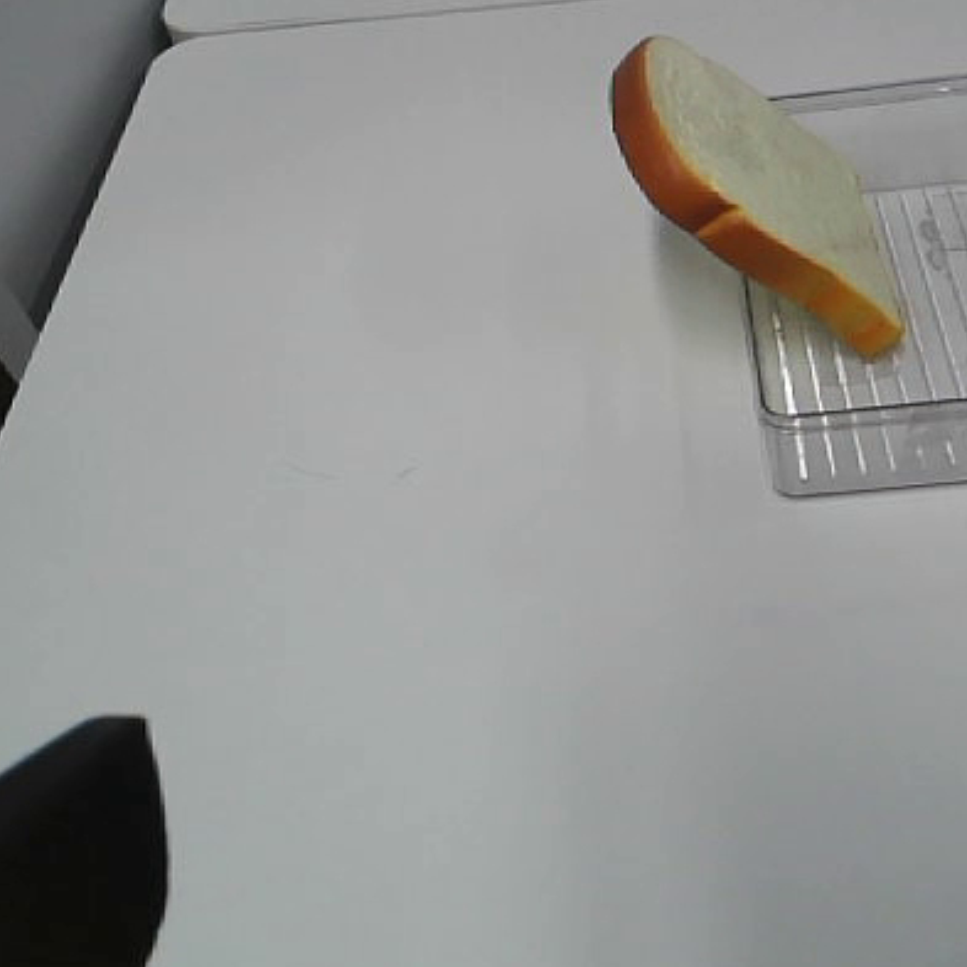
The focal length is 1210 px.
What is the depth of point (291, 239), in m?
0.570
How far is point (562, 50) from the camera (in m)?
0.654
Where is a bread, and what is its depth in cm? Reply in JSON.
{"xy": [727, 166], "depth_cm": 44.1}
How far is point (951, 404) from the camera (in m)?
0.407
